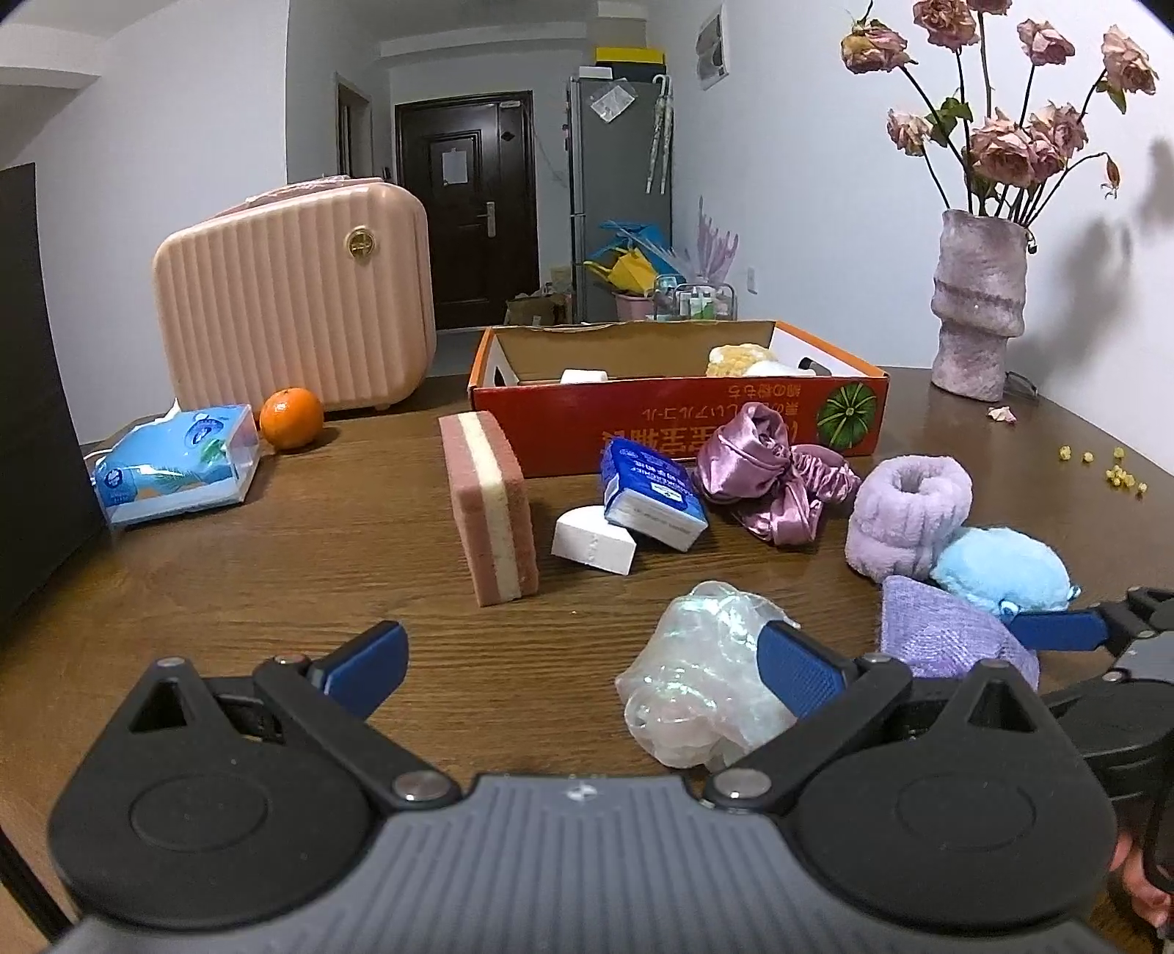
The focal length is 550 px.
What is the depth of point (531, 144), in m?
3.971
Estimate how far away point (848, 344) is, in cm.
126.4
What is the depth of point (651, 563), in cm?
30.3
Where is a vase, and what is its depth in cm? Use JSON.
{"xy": [980, 279], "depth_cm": 49.9}
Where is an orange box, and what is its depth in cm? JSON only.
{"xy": [658, 398], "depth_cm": 37.4}
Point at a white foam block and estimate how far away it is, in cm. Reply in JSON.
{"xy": [585, 538], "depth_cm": 29.0}
